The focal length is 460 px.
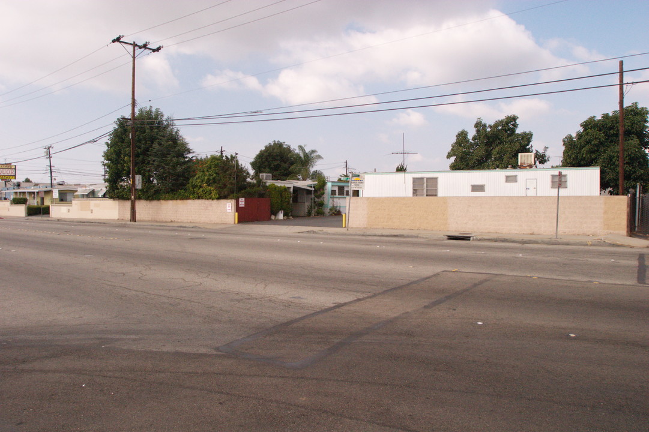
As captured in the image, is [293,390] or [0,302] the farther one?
[0,302]

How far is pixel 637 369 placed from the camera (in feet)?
16.1

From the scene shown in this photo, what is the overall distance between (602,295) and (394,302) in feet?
12.9

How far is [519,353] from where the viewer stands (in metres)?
5.44

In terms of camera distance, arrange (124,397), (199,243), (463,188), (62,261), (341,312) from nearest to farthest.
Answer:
(124,397) < (341,312) < (62,261) < (199,243) < (463,188)

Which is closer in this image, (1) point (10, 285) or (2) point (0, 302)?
(2) point (0, 302)

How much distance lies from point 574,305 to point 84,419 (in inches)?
290

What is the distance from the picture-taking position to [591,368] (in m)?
4.96

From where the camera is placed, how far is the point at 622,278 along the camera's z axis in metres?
10.2

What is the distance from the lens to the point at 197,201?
3616 centimetres

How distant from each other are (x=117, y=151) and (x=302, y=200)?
17230 mm

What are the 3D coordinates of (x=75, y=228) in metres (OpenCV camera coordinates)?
(-16.31, 0.81, 29.95)

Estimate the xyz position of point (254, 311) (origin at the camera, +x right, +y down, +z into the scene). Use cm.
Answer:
(-117, 158, 762)

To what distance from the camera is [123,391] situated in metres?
4.43

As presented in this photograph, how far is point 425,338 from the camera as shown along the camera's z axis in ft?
19.7

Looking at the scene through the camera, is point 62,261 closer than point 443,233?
Yes

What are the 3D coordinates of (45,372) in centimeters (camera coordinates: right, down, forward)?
(-302, 170, 496)

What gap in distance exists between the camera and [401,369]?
4902mm

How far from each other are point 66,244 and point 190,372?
16.5 metres

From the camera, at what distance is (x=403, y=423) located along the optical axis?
148 inches

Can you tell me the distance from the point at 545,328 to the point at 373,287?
3700 mm

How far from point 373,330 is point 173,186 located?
35.5m

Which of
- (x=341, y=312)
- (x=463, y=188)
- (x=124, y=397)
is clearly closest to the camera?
(x=124, y=397)
